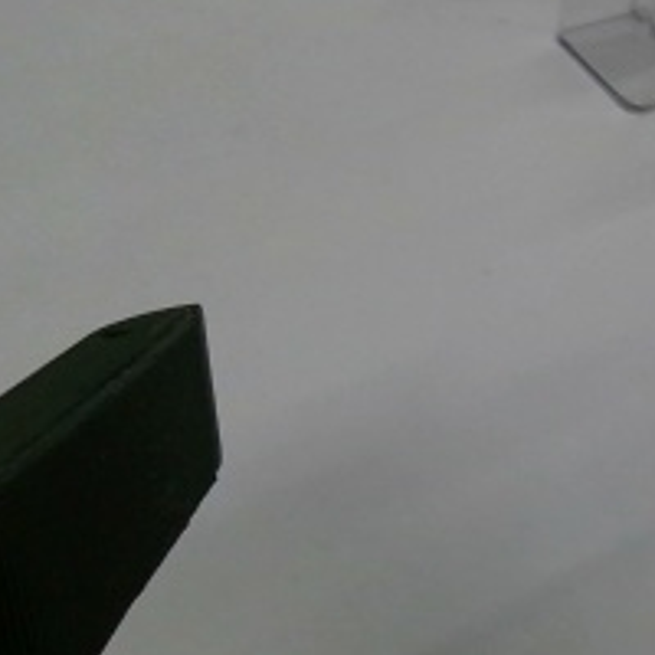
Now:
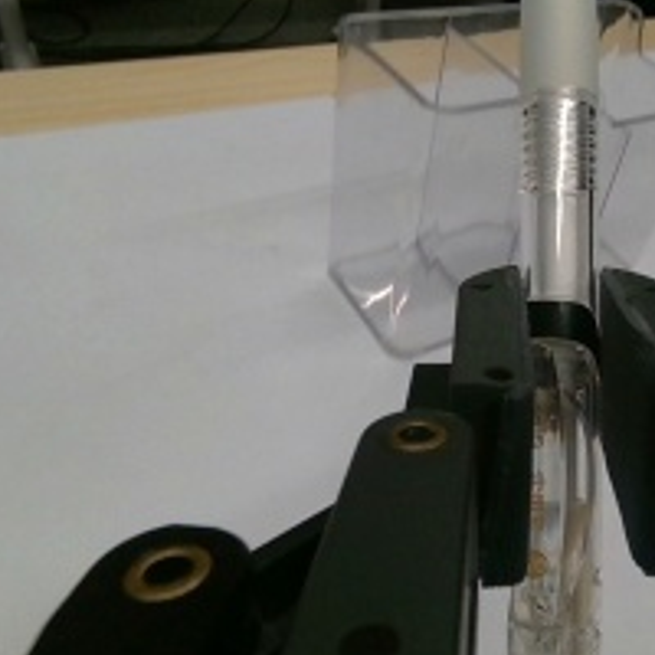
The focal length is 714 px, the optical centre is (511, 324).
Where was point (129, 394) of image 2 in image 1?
[402, 138]
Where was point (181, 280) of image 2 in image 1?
[425, 47]
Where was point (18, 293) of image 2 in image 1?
[291, 58]
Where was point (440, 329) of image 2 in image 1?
out of view
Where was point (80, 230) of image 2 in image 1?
[329, 7]
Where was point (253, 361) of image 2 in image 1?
[502, 114]
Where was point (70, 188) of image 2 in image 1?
out of view
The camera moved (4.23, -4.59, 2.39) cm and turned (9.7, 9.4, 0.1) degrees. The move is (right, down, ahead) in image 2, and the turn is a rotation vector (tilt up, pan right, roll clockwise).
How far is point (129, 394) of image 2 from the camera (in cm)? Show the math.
Match in image 1: (402, 138)
Lens distortion: small
With the camera's turn undone = (402, 138) rotated by (-9.7, -9.4, -0.1) degrees = (283, 259)
Disparity in x = 283 - 129 = 154 px
Pixels from centre = 283 - 511 = -228 px
Depth = (focal length · move right - pixels from centre · move ahead) / disparity = (714 · 4.23 - (-228) · 2.39) / 154 = (3020.22 - (-544.92)) / 154 = 3565.14 / 154 = 23.2 cm
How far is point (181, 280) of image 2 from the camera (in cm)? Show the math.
Match in image 1: (425, 47)
Lens distortion: small
With the camera's turn undone = (425, 47) rotated by (-9.7, -9.4, -0.1) degrees = (309, 172)
Disparity in x = 309 - 181 = 128 px
Pixels from centre = 309 - 511 = -202 px
Depth = (focal length · move right - pixels from centre · move ahead) / disparity = (714 · 4.23 - (-202) · 2.39) / 128 = (3020.22 - (-482.78)) / 128 = 3503 / 128 = 27.4 cm
